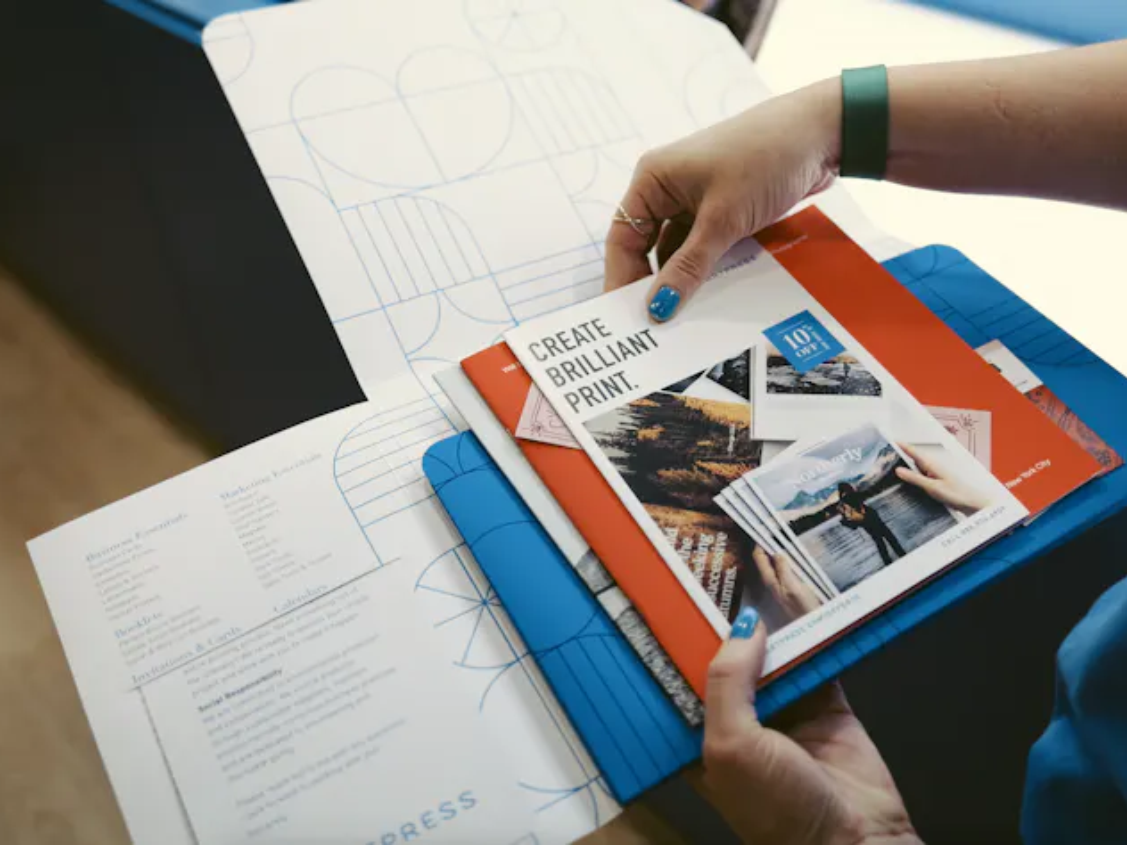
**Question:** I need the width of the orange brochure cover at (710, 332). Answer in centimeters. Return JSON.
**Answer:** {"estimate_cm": 21.1}

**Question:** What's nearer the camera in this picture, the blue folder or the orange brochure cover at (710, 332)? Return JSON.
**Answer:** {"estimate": "blue folder"}

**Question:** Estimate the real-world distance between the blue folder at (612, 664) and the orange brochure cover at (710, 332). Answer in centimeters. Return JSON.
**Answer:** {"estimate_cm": 18.1}

